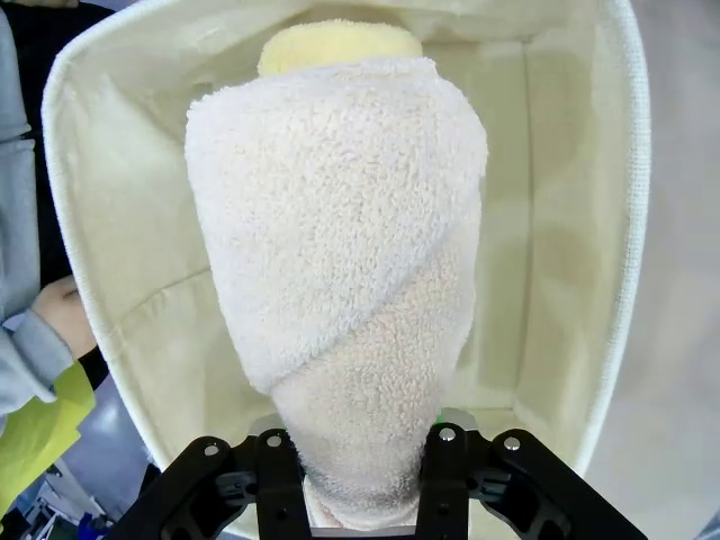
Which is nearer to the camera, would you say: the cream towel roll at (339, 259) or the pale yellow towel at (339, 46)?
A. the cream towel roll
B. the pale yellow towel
A.
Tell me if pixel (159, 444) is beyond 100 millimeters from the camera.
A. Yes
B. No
A.
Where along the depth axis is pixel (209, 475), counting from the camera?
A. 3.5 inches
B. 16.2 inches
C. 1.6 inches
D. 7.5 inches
A.
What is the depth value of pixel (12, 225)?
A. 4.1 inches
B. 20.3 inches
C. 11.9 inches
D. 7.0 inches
C.
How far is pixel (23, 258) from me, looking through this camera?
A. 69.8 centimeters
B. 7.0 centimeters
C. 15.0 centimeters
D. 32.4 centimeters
D.
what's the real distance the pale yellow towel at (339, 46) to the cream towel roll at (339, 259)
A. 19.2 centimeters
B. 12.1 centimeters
B.
